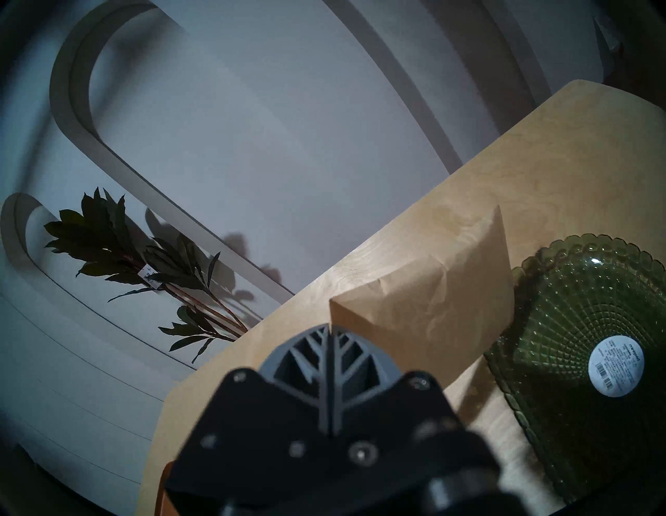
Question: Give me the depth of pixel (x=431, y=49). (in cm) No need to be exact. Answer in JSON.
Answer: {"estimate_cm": 115}

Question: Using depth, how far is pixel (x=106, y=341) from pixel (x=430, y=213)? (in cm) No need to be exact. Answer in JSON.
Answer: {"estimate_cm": 238}

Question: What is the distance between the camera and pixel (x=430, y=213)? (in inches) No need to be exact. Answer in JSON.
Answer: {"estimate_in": 14}

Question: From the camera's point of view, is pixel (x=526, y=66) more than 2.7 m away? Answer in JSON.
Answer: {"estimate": false}

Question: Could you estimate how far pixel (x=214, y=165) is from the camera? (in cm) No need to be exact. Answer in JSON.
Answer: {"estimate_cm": 135}

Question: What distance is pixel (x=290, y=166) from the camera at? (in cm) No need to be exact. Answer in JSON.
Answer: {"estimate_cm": 139}

